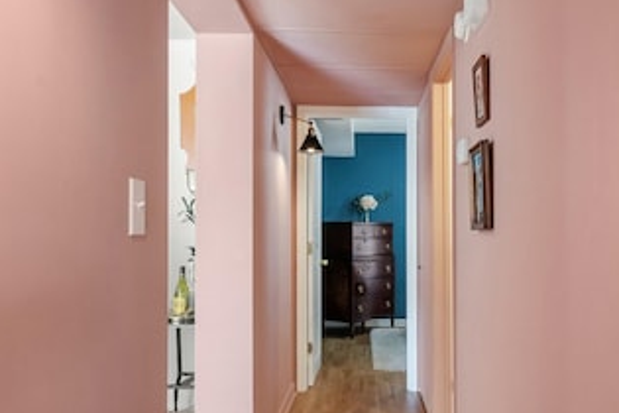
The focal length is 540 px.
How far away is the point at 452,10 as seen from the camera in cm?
245

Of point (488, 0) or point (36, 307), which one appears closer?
point (36, 307)

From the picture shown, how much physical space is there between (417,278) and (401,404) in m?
0.94

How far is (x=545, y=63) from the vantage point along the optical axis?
50.2 inches

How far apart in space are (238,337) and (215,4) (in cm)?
152

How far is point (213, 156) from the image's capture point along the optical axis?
279 centimetres

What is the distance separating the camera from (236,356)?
2.71 m

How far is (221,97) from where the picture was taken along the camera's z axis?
2.78 meters

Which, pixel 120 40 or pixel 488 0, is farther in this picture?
pixel 488 0

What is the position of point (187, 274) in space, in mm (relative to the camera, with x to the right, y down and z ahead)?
(-875, 513, 4212)

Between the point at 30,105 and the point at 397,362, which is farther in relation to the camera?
the point at 397,362

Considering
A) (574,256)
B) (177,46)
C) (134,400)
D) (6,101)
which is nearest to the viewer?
(6,101)

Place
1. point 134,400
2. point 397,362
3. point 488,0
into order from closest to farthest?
point 134,400 < point 488,0 < point 397,362

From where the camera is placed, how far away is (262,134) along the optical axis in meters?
3.00

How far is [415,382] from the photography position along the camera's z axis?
13.6ft

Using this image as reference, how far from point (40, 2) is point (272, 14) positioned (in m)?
1.76

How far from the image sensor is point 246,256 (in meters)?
2.73

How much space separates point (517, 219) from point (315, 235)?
10.8ft

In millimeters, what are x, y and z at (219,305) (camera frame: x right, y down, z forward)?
(-420, 489, 2725)

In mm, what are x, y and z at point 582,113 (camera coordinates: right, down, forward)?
(571, -195, 1058)

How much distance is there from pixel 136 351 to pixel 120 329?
11cm

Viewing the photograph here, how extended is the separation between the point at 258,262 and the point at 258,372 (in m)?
0.57

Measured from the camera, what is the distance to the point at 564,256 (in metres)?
1.14
